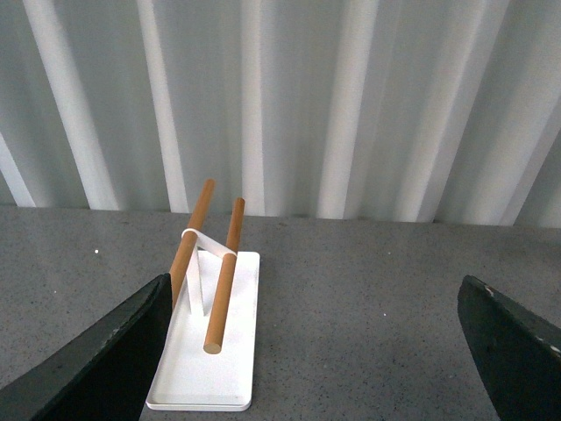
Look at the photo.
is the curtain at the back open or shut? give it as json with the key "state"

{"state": "shut"}

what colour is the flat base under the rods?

white

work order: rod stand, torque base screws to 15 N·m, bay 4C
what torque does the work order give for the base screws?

15 N·m

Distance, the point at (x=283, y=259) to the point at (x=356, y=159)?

Approximately 0.217m.

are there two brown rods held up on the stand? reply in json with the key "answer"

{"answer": "yes"}

